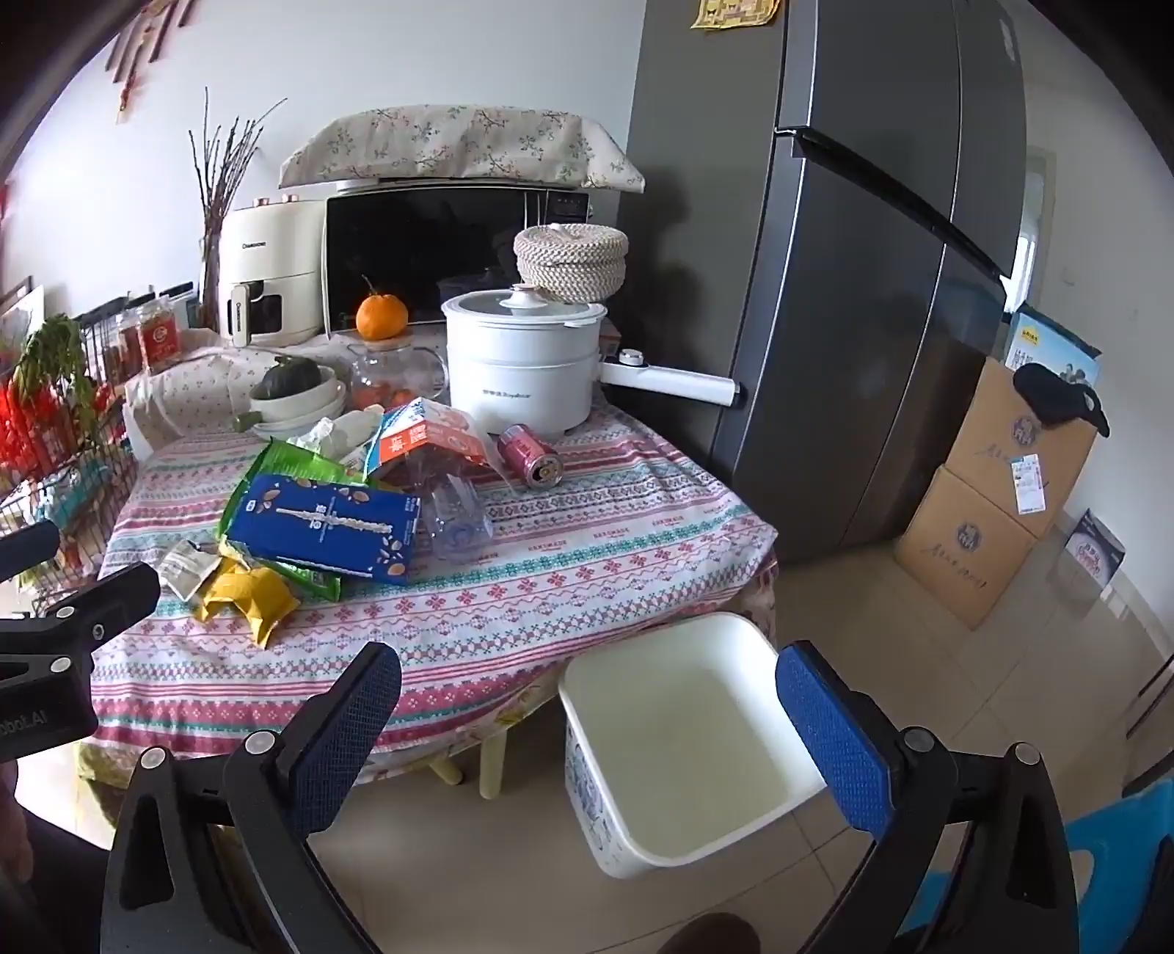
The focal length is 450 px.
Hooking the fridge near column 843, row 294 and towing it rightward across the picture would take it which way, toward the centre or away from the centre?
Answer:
away from the centre
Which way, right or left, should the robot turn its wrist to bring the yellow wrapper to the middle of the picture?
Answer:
left
